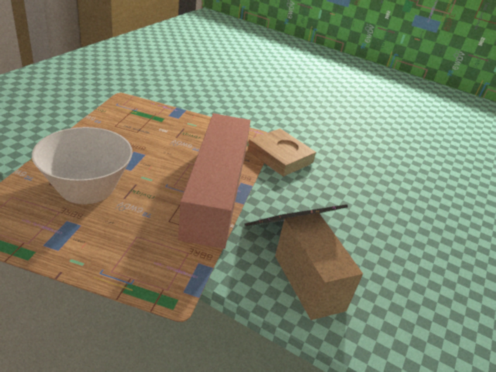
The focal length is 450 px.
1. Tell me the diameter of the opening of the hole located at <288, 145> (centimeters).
3.7 cm
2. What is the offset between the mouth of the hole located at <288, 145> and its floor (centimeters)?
0.5 cm
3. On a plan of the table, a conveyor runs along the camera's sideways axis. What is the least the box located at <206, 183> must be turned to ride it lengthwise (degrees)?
84 degrees
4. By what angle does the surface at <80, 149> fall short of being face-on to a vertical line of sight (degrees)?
67 degrees
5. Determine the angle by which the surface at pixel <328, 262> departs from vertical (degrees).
90 degrees
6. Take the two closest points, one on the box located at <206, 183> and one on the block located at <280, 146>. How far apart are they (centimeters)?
1.1 cm
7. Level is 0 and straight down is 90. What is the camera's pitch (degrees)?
37 degrees
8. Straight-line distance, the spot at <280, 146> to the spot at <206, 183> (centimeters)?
22.8 cm
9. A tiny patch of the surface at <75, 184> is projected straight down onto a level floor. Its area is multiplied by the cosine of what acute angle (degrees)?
67 degrees
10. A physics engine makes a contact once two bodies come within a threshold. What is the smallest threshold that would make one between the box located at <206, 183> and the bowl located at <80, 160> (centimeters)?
8.5 cm
